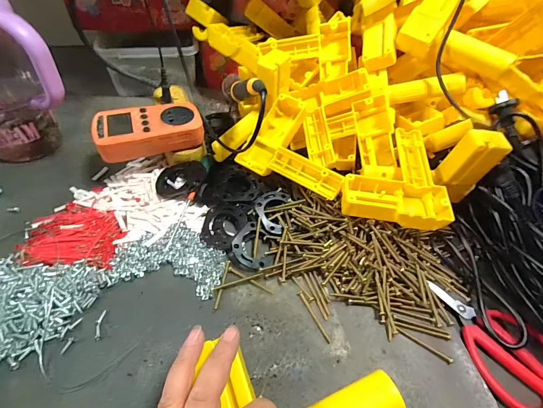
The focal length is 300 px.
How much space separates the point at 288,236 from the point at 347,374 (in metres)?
0.15

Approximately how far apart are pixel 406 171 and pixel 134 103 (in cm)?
49.9

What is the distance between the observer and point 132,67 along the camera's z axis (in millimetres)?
512

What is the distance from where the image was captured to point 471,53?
0.38 m

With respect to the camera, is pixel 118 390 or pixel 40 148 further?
pixel 40 148

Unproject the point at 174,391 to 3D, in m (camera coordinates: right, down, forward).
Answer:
(-0.064, 0.124, 0.196)

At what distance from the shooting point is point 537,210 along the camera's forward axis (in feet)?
1.20

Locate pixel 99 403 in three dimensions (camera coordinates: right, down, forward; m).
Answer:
(-0.141, 0.163, 0.243)

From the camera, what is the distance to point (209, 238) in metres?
0.34

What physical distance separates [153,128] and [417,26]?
0.38 m

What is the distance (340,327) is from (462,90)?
1.160 ft

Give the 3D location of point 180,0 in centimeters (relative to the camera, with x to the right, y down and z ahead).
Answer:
(-15.6, -34.9, 50.9)

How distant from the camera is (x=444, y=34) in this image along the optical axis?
396 mm

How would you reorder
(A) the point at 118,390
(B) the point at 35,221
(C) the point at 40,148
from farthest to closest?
(C) the point at 40,148 → (B) the point at 35,221 → (A) the point at 118,390

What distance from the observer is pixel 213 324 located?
0.29 metres

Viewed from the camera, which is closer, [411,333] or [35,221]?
[411,333]

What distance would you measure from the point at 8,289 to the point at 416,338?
401mm

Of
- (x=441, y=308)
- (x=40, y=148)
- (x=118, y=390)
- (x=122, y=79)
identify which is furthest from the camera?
(x=122, y=79)

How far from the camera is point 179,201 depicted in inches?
14.70

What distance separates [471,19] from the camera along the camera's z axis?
452 millimetres

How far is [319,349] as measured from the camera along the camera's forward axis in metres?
0.28

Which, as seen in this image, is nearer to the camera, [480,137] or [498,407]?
[498,407]

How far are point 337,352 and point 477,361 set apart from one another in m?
0.14
